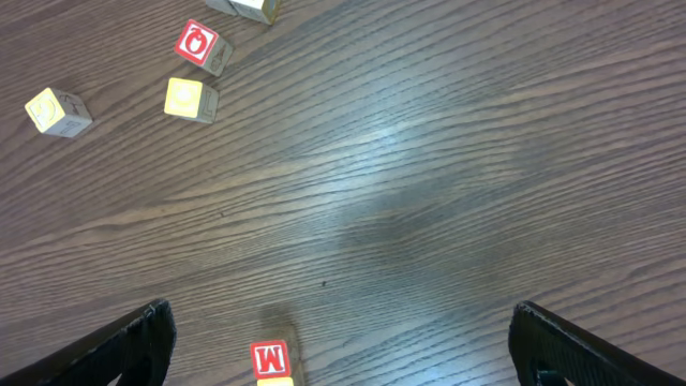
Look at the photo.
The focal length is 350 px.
With respect to the gripper tips, the lateral displacement of the block seen at (58, 113) is 24.7 centimeters left.
To be level with the block seen at (58, 113), the gripper must still advance 22.7 centimeters.
